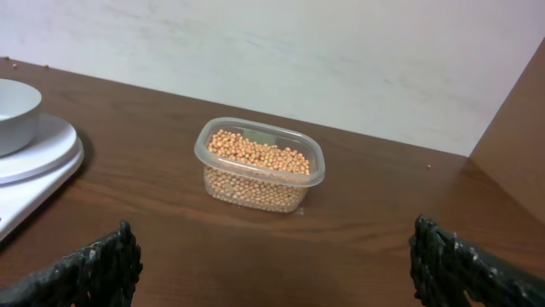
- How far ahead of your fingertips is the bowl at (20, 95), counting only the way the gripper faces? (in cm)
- ~22.9 cm
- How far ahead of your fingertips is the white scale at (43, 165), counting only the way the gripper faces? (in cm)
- ~17.5 cm
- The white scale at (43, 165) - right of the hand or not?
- Nope
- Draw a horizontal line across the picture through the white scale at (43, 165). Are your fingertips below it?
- Yep
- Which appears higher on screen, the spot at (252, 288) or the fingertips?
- The fingertips
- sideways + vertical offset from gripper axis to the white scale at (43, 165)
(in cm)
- Left by 23.2 cm; down by 5.7 cm
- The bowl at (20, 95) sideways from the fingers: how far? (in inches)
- Left by 11.0 in
